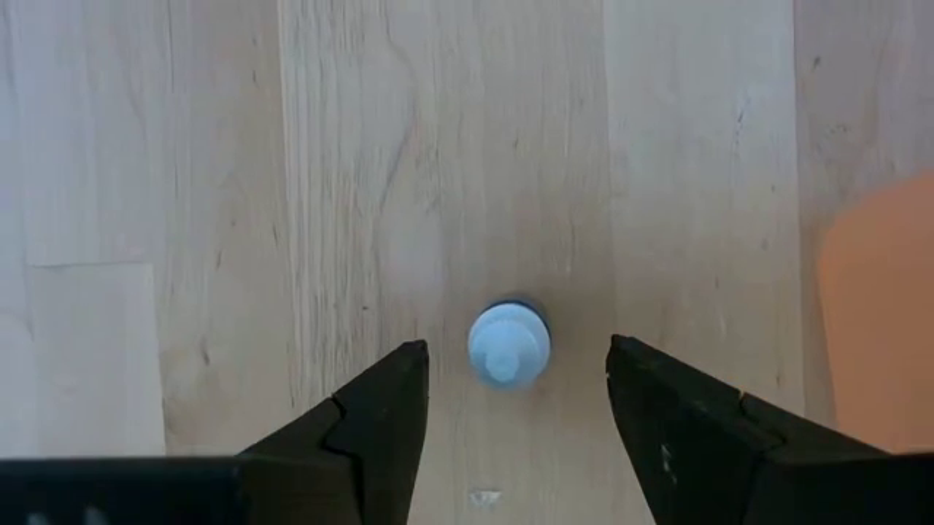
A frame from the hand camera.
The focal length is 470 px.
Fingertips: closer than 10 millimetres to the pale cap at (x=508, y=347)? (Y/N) N
